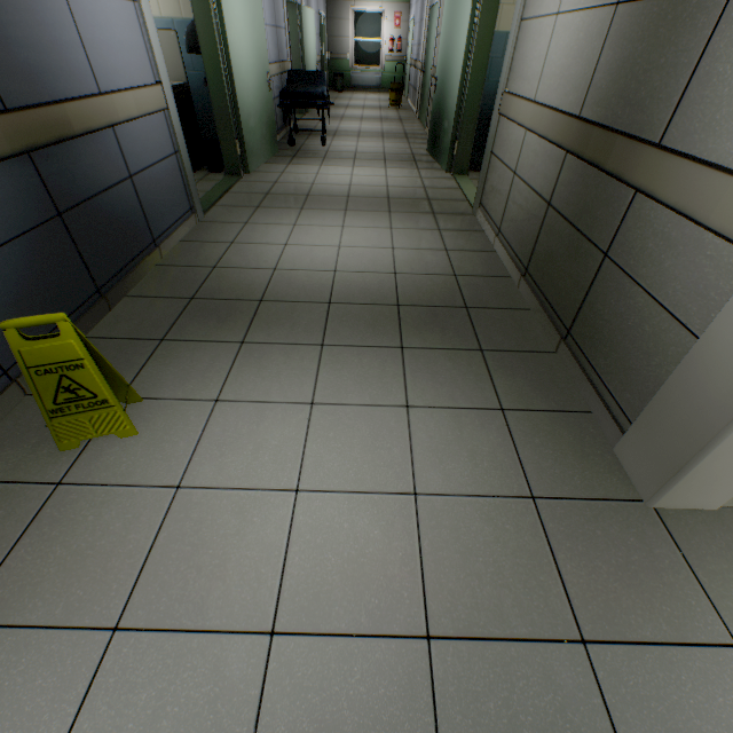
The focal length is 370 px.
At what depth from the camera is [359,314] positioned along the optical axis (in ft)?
8.45

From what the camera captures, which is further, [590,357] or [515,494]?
[590,357]

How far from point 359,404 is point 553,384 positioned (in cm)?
113

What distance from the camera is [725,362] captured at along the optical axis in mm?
1223

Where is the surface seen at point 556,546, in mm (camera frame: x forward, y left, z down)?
(1405, -727, 692)

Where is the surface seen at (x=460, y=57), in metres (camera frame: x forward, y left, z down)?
(4.68, -1.21, -3.94)

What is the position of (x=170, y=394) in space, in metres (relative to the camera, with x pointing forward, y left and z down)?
(1.95, 1.04, 0.15)

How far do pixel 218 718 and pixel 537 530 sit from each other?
4.00ft

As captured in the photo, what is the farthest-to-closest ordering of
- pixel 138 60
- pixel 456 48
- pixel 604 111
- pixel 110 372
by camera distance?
pixel 456 48 > pixel 138 60 > pixel 604 111 > pixel 110 372

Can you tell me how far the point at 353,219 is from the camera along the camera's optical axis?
13.0 feet

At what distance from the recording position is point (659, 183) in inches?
59.1

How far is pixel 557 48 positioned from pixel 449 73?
10.9ft

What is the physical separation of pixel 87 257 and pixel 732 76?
3217 mm

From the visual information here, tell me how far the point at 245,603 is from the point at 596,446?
5.45 ft

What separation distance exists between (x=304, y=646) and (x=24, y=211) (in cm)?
241

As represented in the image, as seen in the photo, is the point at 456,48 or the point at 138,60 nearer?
the point at 138,60

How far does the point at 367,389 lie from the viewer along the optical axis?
2.02 metres

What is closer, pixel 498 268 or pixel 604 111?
pixel 604 111

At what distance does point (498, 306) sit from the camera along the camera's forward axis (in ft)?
8.89

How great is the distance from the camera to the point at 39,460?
1.62 metres

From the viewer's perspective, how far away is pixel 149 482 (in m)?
1.56

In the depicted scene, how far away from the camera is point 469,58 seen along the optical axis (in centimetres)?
458

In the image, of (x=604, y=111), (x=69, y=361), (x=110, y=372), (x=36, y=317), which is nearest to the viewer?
(x=36, y=317)
